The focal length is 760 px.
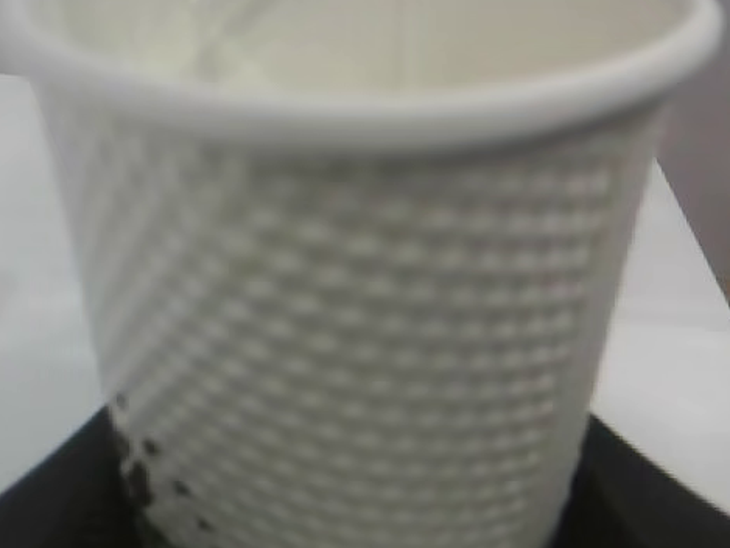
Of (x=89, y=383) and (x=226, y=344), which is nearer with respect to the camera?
(x=226, y=344)

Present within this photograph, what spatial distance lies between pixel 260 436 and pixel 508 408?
2.2cm

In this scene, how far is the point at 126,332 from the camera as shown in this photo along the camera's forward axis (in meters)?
0.071

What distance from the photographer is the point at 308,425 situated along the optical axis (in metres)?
0.067

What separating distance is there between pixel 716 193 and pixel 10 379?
62.13 inches

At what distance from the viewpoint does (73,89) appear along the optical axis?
5.8cm

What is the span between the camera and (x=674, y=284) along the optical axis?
0.390 meters

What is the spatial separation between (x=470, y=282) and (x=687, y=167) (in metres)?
1.665

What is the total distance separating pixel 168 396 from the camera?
0.232 ft

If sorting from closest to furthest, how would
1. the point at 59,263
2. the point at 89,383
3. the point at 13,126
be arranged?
the point at 89,383 → the point at 59,263 → the point at 13,126

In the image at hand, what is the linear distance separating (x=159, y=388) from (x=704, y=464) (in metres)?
0.259

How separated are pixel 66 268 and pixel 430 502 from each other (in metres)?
0.336

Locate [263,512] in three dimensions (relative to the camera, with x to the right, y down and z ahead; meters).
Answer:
(-0.010, 0.023, 0.074)

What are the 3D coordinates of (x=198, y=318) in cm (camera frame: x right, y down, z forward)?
(-1.4, 0.4, 6.3)

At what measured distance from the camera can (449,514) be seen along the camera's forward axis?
75 mm

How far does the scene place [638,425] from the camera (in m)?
0.298

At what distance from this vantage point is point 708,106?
1510 mm

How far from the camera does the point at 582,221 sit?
64 millimetres

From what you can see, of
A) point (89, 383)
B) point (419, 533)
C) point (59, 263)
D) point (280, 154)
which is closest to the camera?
point (280, 154)

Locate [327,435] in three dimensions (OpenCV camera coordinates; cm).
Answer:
(-0.3, 1.4, 6.7)

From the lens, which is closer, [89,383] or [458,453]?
[458,453]
